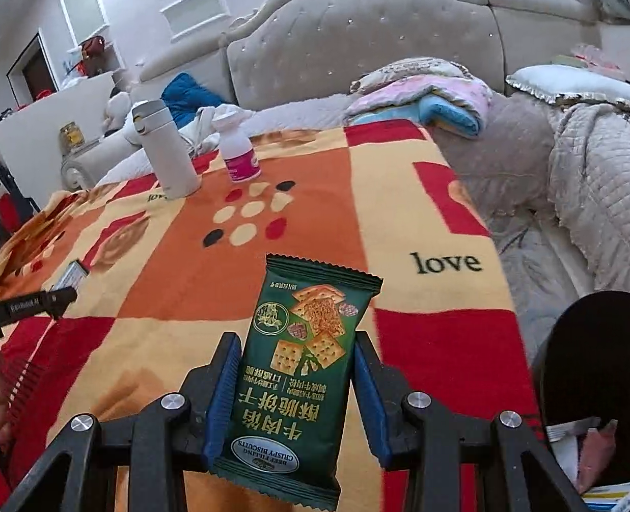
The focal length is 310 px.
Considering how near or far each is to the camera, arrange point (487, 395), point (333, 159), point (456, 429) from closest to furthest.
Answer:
1. point (456, 429)
2. point (487, 395)
3. point (333, 159)

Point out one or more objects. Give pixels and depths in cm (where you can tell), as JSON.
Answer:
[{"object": "bin", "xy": [612, 415]}, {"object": "small white bottle", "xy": [238, 150], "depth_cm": 43.8}, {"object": "white flask", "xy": [167, 150], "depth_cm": 43.5}, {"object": "green biscuit packet", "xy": [302, 374], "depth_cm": 9.9}]

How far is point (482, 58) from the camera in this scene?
1.180 metres

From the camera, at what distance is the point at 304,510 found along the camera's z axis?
0.116 m

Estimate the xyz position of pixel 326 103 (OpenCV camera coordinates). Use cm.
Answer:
(6.3, -68.4, 129.3)

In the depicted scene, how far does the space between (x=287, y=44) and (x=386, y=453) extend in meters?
1.708

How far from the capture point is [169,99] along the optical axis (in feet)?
5.251

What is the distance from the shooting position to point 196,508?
0.120 m

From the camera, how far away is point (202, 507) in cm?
12.1

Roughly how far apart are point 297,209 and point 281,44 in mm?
1448

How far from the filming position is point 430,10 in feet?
3.579

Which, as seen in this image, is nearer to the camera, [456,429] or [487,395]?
[456,429]

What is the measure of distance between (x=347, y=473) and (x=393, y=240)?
0.622 feet

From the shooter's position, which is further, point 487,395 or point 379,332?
point 379,332

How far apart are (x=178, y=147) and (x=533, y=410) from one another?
535 millimetres

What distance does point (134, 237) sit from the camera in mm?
413

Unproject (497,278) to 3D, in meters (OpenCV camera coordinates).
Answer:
(0.143, 0.017, 0.214)

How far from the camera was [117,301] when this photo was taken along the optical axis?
29.4cm
